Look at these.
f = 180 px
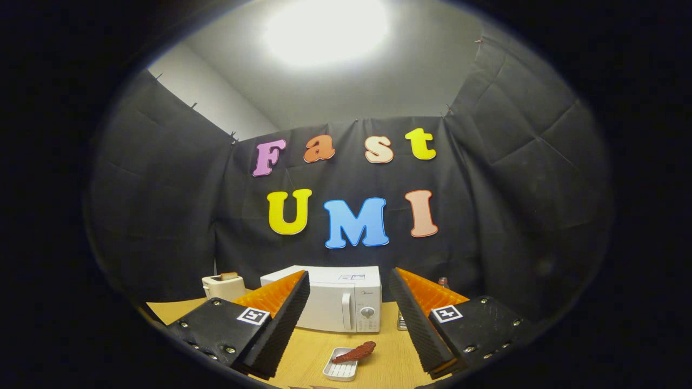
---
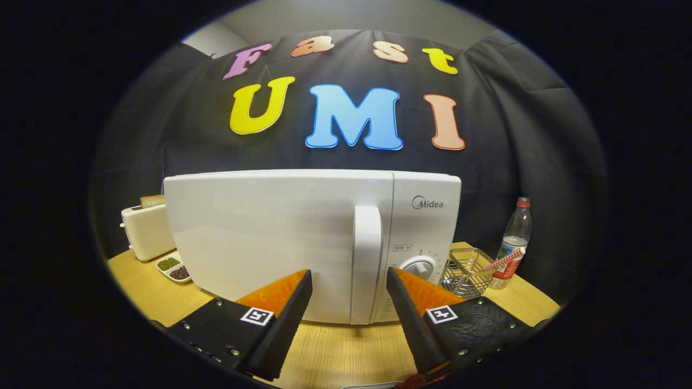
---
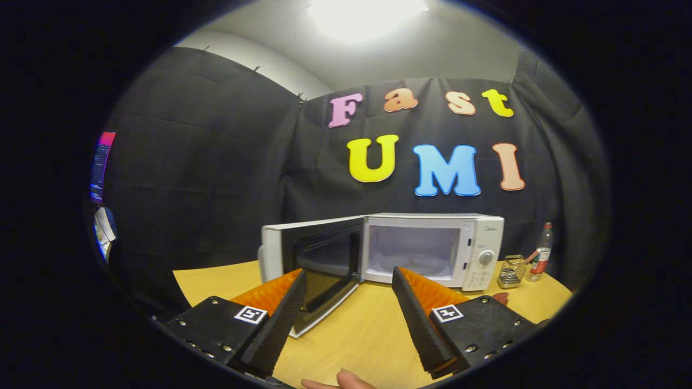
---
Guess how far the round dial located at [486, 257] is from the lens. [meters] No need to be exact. about 0.31 metres
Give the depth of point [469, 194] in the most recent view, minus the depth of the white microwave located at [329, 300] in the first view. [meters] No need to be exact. 0.28 metres
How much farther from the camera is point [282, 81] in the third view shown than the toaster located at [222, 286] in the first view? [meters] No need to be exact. 1.10 metres
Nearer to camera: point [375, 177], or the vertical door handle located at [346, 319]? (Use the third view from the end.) the vertical door handle located at [346, 319]
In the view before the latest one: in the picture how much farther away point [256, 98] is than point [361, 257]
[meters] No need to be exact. about 0.42 metres
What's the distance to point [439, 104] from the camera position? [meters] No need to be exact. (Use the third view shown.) about 0.83 metres
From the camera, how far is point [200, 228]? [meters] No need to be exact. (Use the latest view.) about 0.66 metres
